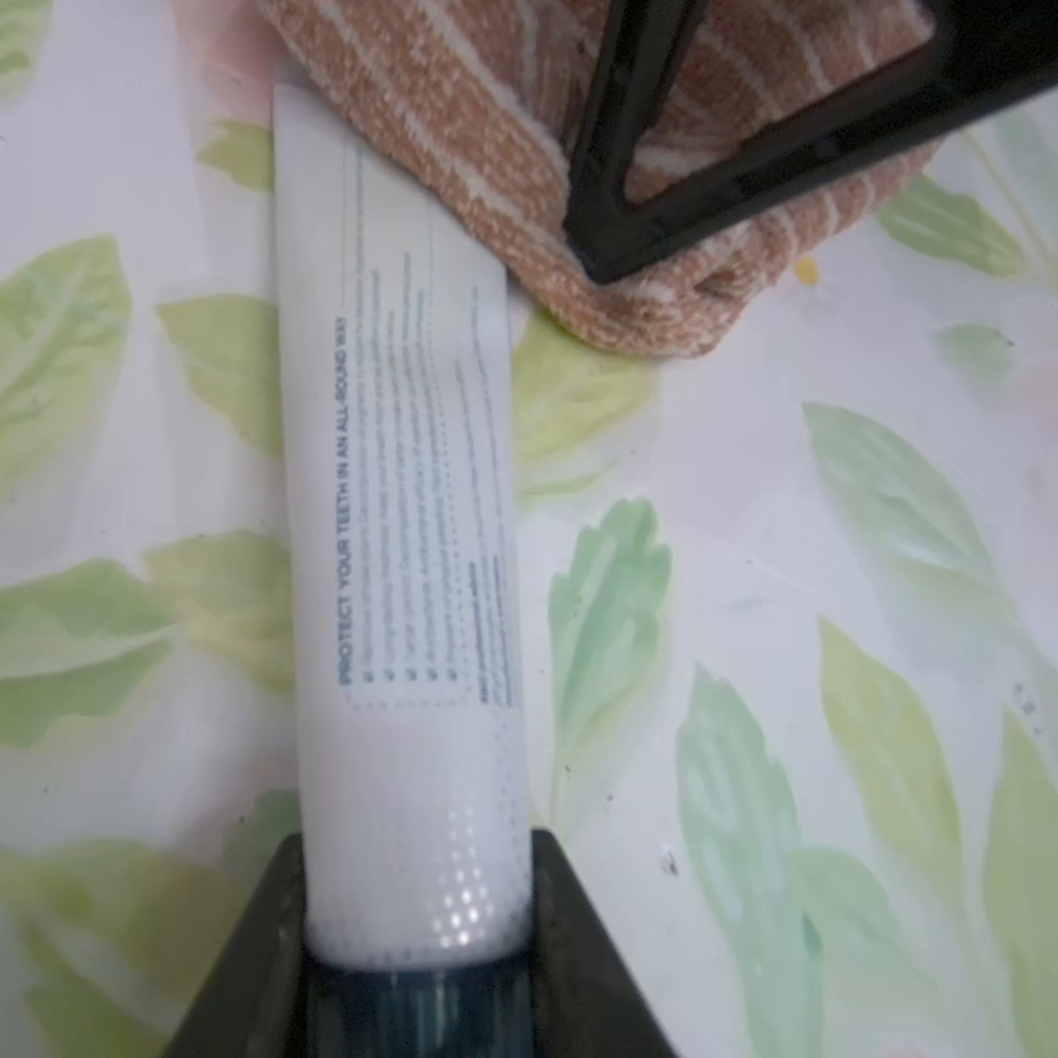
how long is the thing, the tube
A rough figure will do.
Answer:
0.12 metres
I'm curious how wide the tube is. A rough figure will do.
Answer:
0.04 metres
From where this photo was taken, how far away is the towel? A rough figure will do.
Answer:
0.12 metres
